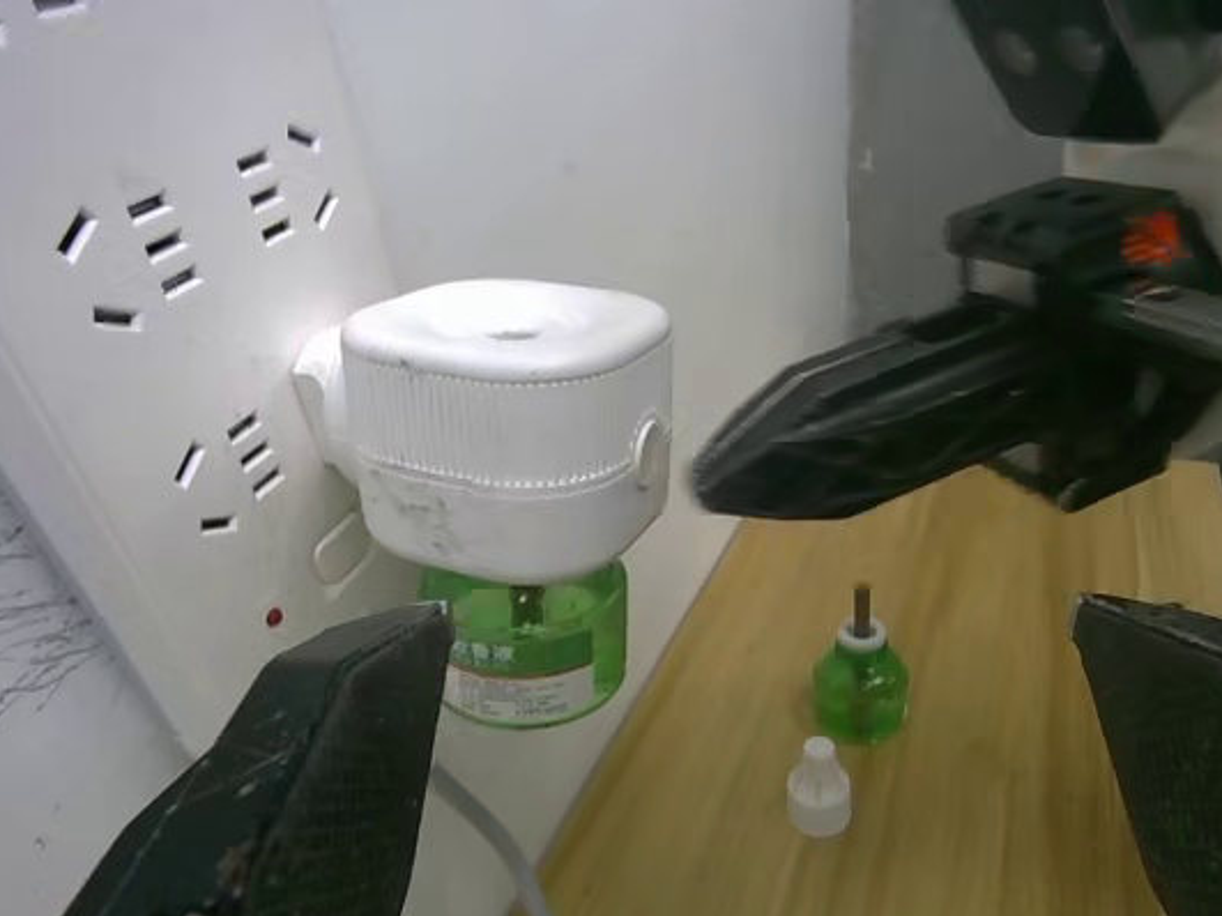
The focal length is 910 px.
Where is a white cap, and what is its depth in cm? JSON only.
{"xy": [818, 792], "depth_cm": 35.9}
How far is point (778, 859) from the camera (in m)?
0.369
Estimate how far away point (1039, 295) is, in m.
0.168
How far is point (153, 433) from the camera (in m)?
0.151
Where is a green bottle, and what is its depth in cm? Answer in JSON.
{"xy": [859, 677], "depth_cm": 38.4}
